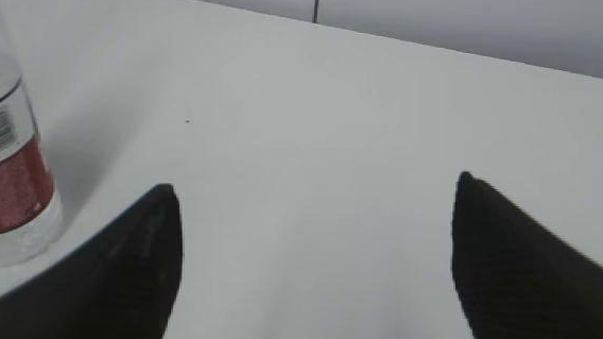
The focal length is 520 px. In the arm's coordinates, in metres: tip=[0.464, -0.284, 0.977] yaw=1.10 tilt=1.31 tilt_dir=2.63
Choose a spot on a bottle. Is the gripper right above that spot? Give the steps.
Bottle: at (19, 196)
Spot straight below the gripper: below the picture
Gap right in the picture ~ -0.145 m
Gap up in the picture ~ 0.122 m
Picture right, in the arm's axes = (cos(yaw), sin(yaw)) = (cos(1.10), sin(1.10)) = (0.454, 0.891)
Picture up, in the arm's axes = (-sin(yaw), cos(yaw)) = (-0.891, 0.454)
Move = gap right * picture right + gap up * picture up = -0.145 * (0.454, 0.891) + 0.122 * (-0.891, 0.454) = (-0.175, -0.074) m
Goal = tip + move = (0.464, -0.284) + (-0.175, -0.074) = (0.289, -0.358) m
Distance to move = sqrt((-0.175)**2 + (-0.074)**2) = 0.190 m
Lined up (within 0.02 m)? 0.190 >= 0.02, so no
